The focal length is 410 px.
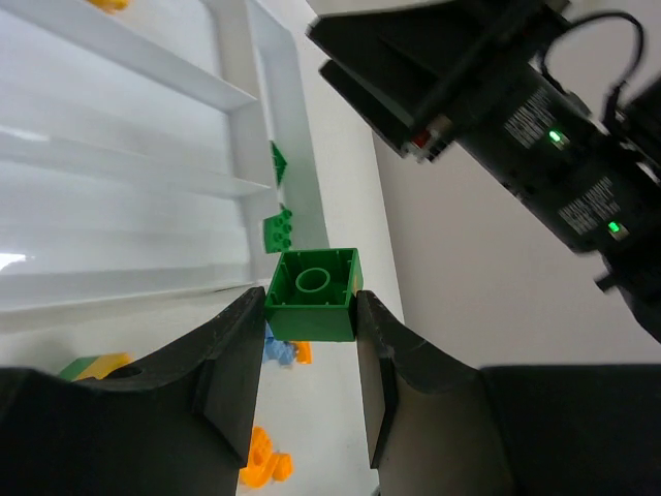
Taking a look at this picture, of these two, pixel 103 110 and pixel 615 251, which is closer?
pixel 615 251

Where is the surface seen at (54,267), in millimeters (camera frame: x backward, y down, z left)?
(-205, 7, 142)

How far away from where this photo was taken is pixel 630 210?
0.677 ft

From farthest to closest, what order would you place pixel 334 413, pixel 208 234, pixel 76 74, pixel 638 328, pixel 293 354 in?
pixel 638 328 → pixel 334 413 → pixel 293 354 → pixel 208 234 → pixel 76 74

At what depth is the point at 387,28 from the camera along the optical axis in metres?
0.204

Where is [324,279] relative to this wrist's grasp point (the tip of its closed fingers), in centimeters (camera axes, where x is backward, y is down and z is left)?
(-0.5, -0.6, -0.3)

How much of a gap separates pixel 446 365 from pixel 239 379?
5.0cm

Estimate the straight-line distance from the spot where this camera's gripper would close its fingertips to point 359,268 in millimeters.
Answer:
23

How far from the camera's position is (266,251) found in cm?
36.7

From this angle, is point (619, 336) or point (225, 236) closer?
point (225, 236)

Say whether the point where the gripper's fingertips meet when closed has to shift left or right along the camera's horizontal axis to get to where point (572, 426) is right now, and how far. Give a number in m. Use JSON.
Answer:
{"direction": "right", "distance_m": 0.024}

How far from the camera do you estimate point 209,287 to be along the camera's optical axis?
0.980 ft

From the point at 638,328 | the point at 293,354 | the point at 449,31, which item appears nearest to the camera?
the point at 449,31

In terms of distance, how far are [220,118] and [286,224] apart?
0.114 metres

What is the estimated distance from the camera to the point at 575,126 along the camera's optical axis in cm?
20.8

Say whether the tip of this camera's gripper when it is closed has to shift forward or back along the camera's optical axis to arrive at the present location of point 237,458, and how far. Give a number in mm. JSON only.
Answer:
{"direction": "back", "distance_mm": 54}

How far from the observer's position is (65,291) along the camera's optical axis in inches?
8.16

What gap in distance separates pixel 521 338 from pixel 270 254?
54.5 cm

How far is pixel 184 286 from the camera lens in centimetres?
28.0

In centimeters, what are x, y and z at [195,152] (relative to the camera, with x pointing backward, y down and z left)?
(-31.5, -7.9, 10.7)

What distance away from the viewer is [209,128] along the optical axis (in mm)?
334

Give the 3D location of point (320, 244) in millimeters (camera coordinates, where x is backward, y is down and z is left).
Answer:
(-413, -10, 12)

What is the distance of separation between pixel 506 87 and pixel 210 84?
218 millimetres

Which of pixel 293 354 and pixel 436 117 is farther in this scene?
pixel 293 354

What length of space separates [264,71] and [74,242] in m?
0.300

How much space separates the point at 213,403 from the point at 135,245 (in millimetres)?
203

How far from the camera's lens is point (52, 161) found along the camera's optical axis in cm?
21.0
